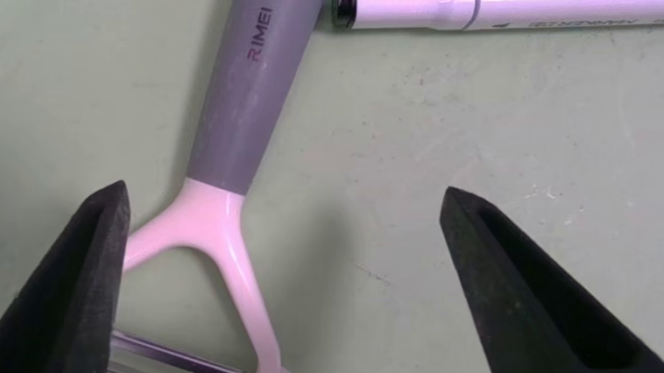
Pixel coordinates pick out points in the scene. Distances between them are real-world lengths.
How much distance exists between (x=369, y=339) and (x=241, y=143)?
67 millimetres

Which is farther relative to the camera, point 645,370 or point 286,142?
point 286,142

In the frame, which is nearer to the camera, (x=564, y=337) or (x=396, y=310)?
(x=564, y=337)

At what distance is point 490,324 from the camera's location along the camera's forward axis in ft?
0.34

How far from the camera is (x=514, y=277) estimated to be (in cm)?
9.8

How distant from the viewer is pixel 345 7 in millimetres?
159

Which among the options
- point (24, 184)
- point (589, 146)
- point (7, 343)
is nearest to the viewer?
point (7, 343)

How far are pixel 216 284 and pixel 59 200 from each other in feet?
0.17

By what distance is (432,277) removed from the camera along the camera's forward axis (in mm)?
168

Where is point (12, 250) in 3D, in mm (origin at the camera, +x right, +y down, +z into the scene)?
(-94, 19, 154)

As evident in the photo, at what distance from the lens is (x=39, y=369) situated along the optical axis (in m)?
0.07

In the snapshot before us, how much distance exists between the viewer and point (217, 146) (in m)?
0.15

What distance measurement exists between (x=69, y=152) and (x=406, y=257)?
0.340 ft

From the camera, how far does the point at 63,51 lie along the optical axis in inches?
6.33

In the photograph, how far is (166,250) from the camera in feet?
0.52

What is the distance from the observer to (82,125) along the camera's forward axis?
160mm

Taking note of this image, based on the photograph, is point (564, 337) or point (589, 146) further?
point (589, 146)

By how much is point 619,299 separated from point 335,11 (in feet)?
0.38

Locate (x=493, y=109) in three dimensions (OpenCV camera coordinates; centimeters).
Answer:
(4.6, -2.2, 17.5)

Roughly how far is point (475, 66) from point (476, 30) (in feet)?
0.04

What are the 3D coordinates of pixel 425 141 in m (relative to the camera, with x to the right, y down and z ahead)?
(0.026, -0.013, 0.171)

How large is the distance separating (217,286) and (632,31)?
141 millimetres

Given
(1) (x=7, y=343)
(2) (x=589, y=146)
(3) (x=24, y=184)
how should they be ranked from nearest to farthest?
(1) (x=7, y=343)
(3) (x=24, y=184)
(2) (x=589, y=146)
